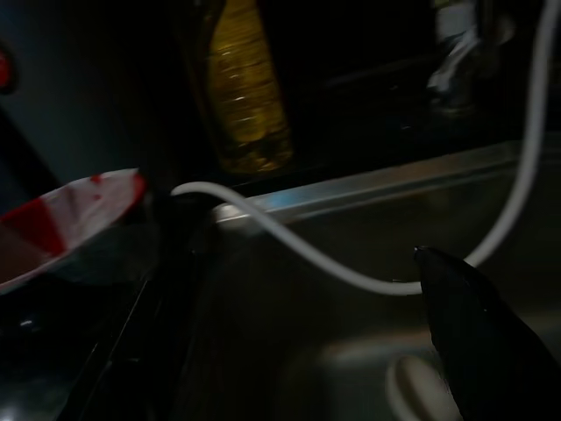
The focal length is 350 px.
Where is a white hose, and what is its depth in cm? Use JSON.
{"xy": [521, 190], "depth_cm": 30.3}
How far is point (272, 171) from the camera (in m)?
0.364
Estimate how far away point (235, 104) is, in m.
0.354
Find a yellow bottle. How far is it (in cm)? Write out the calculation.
Position in the image: (244, 92)
Endpoints: (207, 92), (276, 80)
Span in the image = √((276 − 207)² + (92 − 80)²) = 70 px
Actual span ≈ 7.1 cm
Depth = focal length × actual span ÷ span in the image = 350 × 7.1 ÷ 70 = 35.5 cm
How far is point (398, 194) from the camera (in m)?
0.328
